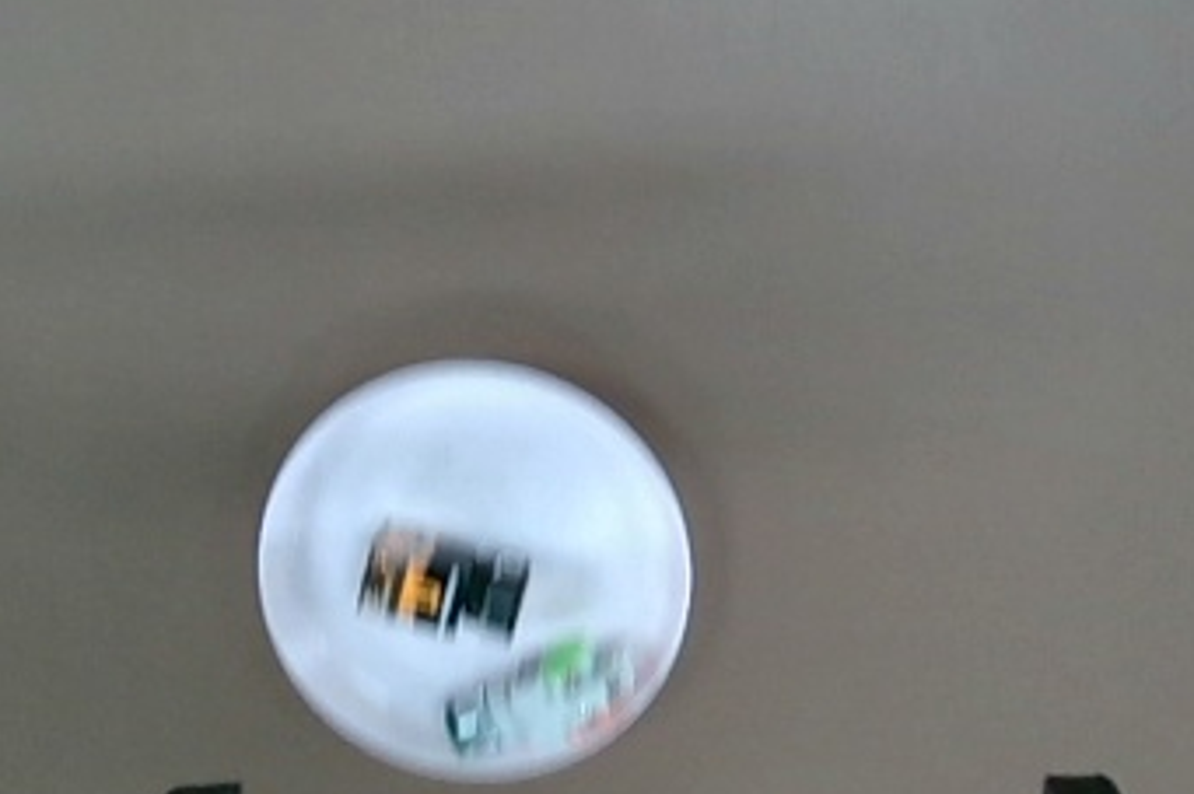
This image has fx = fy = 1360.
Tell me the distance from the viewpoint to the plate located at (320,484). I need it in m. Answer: 0.58 m.
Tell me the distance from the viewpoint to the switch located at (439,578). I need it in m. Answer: 0.56 m.
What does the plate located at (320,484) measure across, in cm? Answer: 19 cm.
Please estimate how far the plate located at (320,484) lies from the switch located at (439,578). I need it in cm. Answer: 7 cm.
